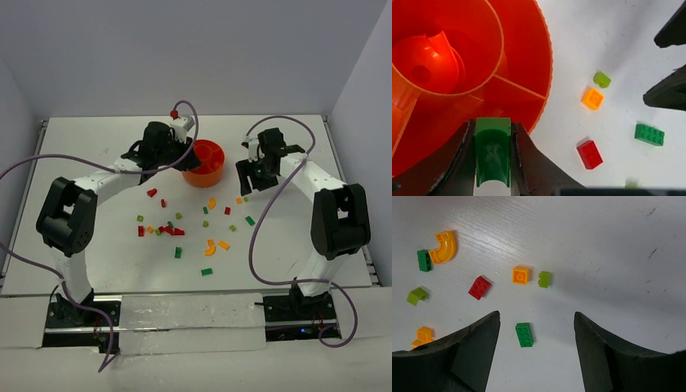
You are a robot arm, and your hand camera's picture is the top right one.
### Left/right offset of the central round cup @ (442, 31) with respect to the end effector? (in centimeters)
4.0 left

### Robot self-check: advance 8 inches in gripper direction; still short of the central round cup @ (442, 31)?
No

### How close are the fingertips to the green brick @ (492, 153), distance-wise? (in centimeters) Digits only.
1.8

